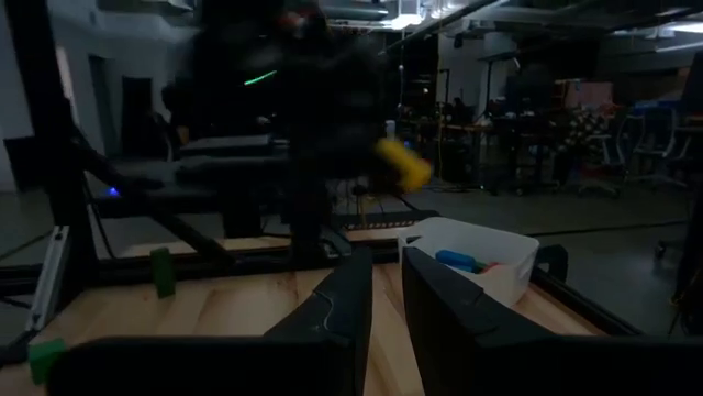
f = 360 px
### How far from the camera would you say the spot at pixel 668,190 is?
(1) 43.3 ft
(2) 25.3 ft
(3) 14.8 ft
(3) 14.8 ft

### Along the viewing direction, how far away is the spot at pixel 661,255?
(1) 4.8 ft
(2) 8.8 ft
(3) 16.2 ft
(2) 8.8 ft

### how far the spot at pixel 668,190 from the spot at pixel 192,266
(1) 66.0 ft
(2) 35.4 ft
(3) 10.2 ft
(4) 19.0 ft
(4) 19.0 ft

### camera to the spot at pixel 140,22 distance pls
(1) 4.5 ft
(2) 8.1 ft
(3) 25.7 ft
(4) 14.4 ft
(4) 14.4 ft

### Need depth of the spot at pixel 642,252 from the camera.
(1) 14.1 ft
(2) 9.1 ft
(3) 5.9 ft
(2) 9.1 ft

### How big is the depth gap between the spot at pixel 638,51 and the spot at pixel 192,266?
(1) 13.3 ft
(2) 23.2 ft
(1) 13.3 ft

